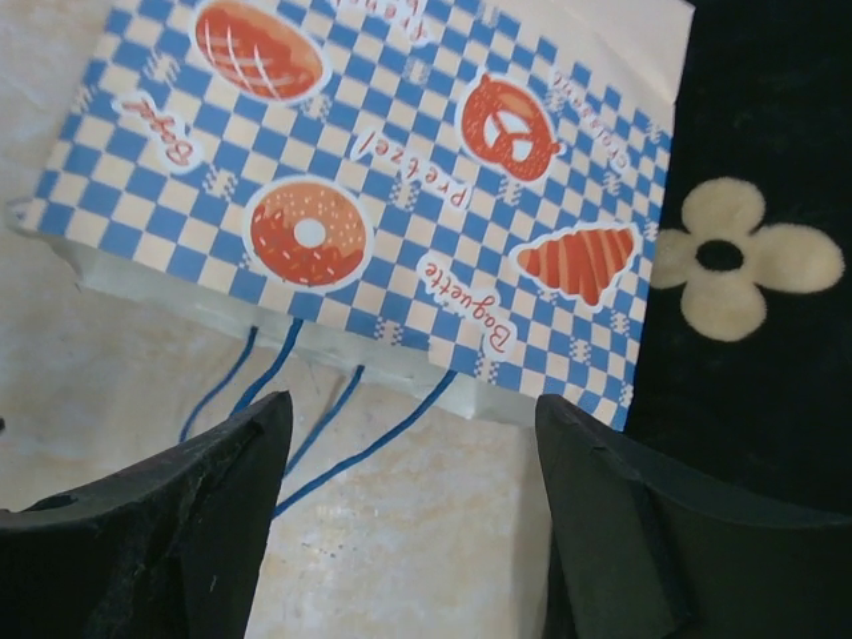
What about the smooth checkered paper bag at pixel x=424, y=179, within 5 centimeters of the jaw tips? Yes or no? Answer: No.
